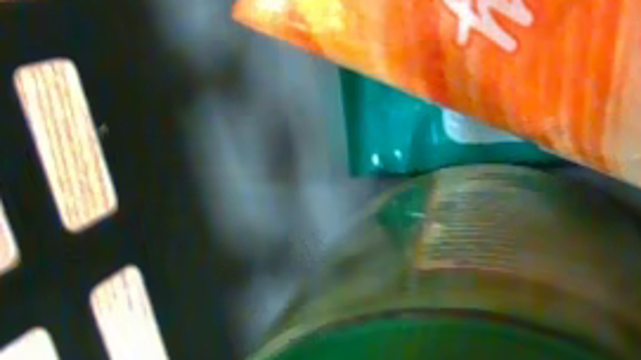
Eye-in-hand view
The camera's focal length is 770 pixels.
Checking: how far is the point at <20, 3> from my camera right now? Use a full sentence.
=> Measured from the camera, the point at <20, 3> is 11.7 centimeters away.
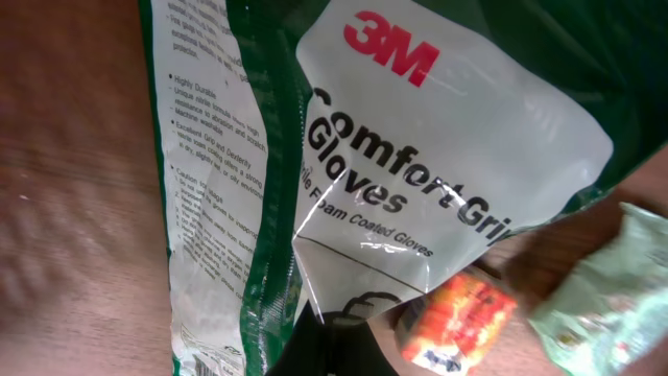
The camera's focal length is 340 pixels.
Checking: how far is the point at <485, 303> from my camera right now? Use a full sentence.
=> Measured from the camera, the point at <485, 303> is 21.3 centimeters away.
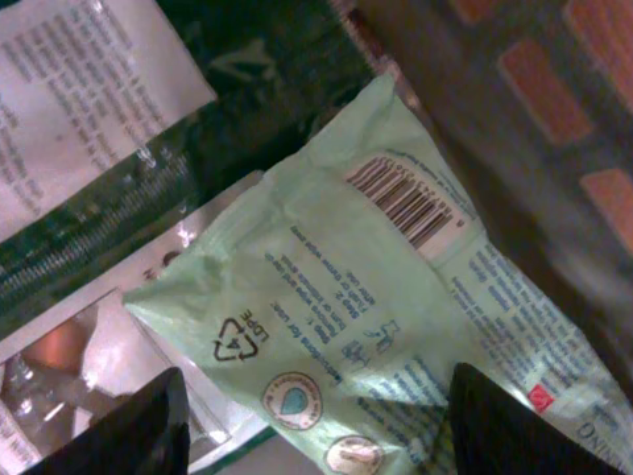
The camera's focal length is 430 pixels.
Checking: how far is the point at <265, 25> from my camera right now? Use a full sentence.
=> Measured from the camera, the point at <265, 25> is 10.9 centimeters away.
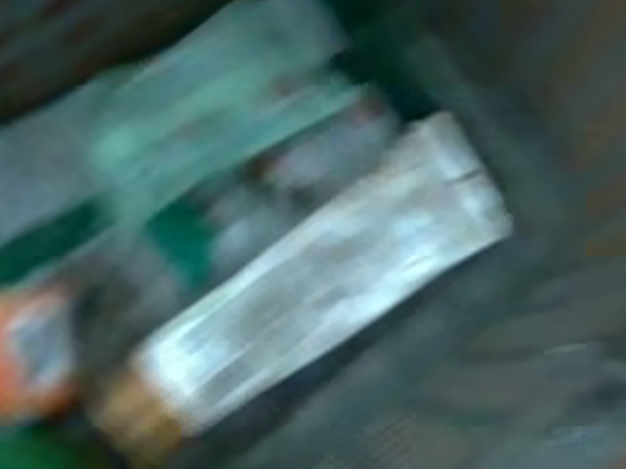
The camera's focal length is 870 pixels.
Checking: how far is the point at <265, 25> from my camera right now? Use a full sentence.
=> Measured from the camera, the point at <265, 25> is 46.5 centimeters away.
